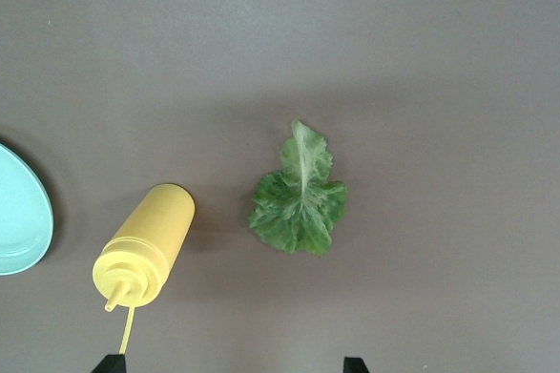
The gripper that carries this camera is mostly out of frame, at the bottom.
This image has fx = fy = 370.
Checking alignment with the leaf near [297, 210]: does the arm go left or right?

Horizontally, the leaf near [297, 210] is offset from the gripper to the right.

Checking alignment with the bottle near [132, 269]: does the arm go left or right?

Horizontally, the bottle near [132, 269] is offset from the gripper to the left.

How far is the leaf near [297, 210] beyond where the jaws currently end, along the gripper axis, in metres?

In the pointing direction, the distance still to close between the jaws and the leaf near [297, 210] is 0.297 metres.

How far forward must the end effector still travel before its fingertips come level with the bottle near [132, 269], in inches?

Moving straight along its axis, the tool tip reaches the level of the bottle near [132, 269] after 6.1 inches.

